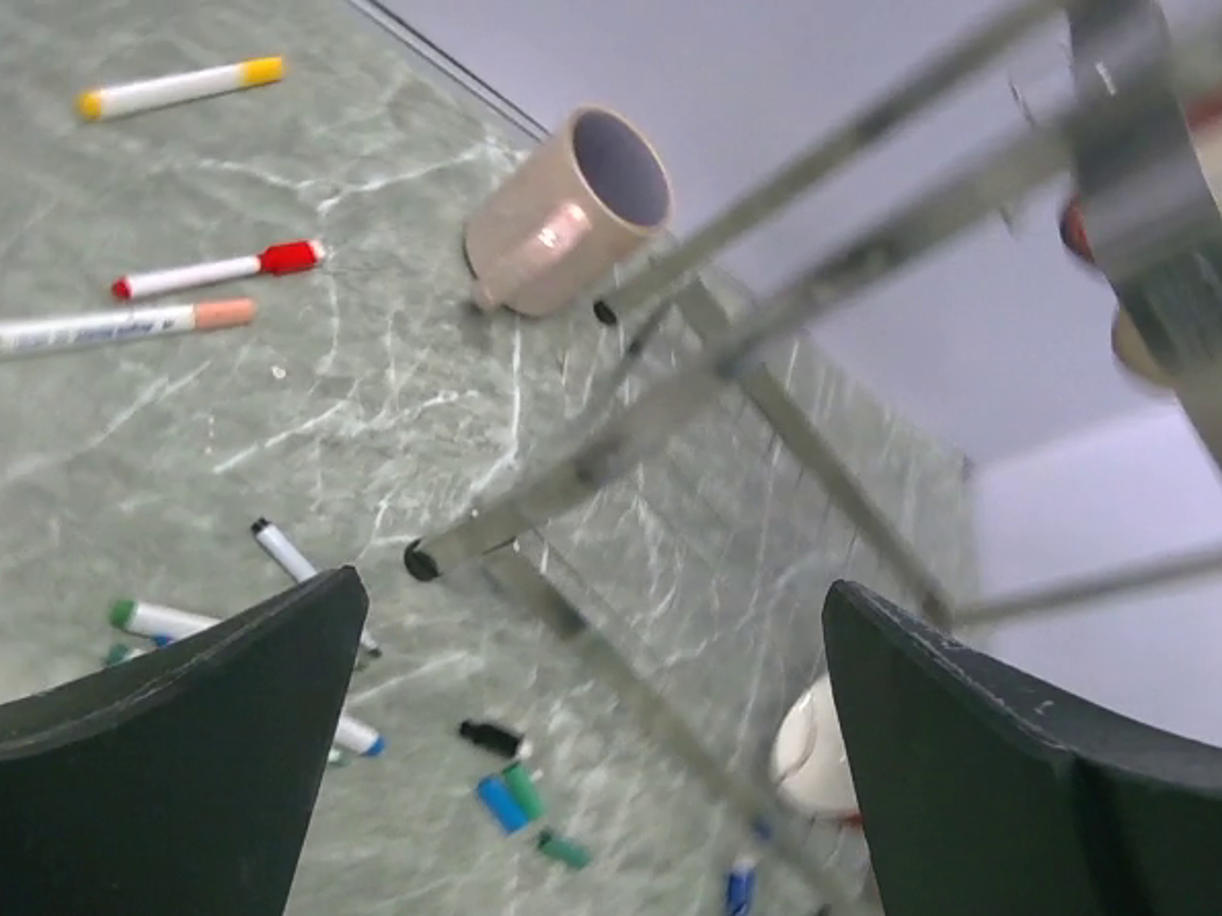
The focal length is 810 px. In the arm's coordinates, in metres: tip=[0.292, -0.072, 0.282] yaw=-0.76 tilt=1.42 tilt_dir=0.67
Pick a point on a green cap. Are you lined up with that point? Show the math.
Green cap: pixel (122, 611)
Spot straight below the gripper: (175, 762)
Error right in the image: about -0.036 m
Error up in the image: about 0.055 m
Image right, in the arm's axes = (cos(yaw), sin(yaw)) = (cos(-0.76), sin(-0.76)) = (0.725, -0.689)
Image up, in the arm's axes = (-sin(yaw), cos(yaw)) = (0.689, 0.725)
Move = error right * image right + error up * image up = -0.036 * (0.725, -0.689) + 0.055 * (0.689, 0.725) = (0.012, 0.065) m
Goal = tip + move = (0.292, -0.072) + (0.012, 0.065) = (0.304, -0.007) m
Length of the move = sqrt(0.012^2 + 0.065^2) = 0.066 m
Lined up (within 0.02 m)? 0.066 >= 0.02, so no
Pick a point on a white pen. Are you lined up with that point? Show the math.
White pen: pixel (278, 545)
Spot straight below the gripper: (175, 762)
Error right in the image: about 0.019 m
Error up in the image: about 0.101 m
Image right, in the arm's axes = (cos(yaw), sin(yaw)) = (cos(-0.76), sin(-0.76)) = (0.725, -0.689)
Image up, in the arm's axes = (-sin(yaw), cos(yaw)) = (0.689, 0.725)
Move = error right * image right + error up * image up = 0.019 * (0.725, -0.689) + 0.101 * (0.689, 0.725) = (0.083, 0.060) m
Goal = tip + move = (0.292, -0.072) + (0.083, 0.060) = (0.375, -0.012) m
Length of the move = sqrt(0.083^2 + 0.060^2) = 0.102 m
Lined up (within 0.02 m)? 0.102 >= 0.02, so no
